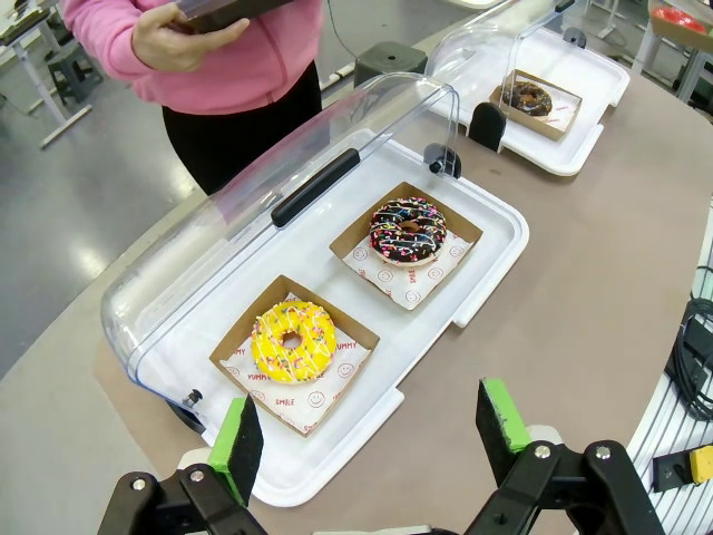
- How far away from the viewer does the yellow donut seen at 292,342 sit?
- The distance from the camera to the yellow donut seen at 292,342 is 429 millimetres.
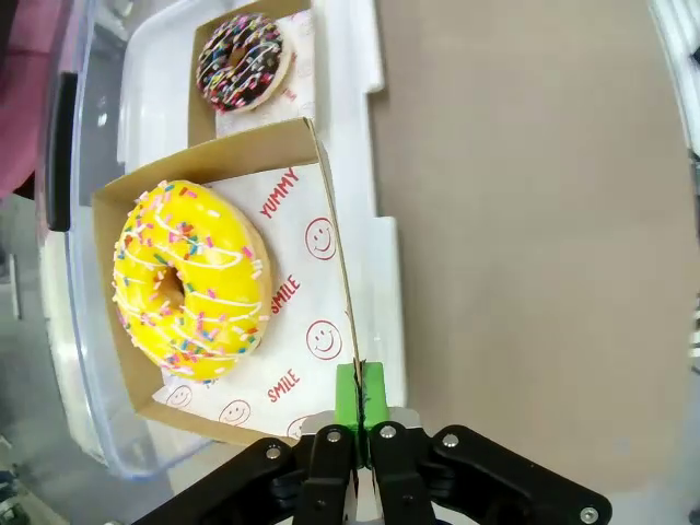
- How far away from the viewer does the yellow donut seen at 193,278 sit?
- The distance from the camera to the yellow donut seen at 193,278 is 153 millimetres.
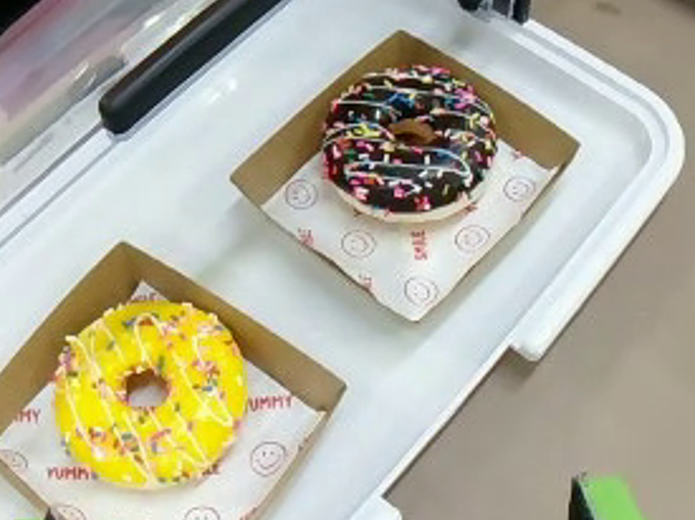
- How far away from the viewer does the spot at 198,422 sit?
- The distance from the camera to the spot at 198,422 is 409 millimetres.
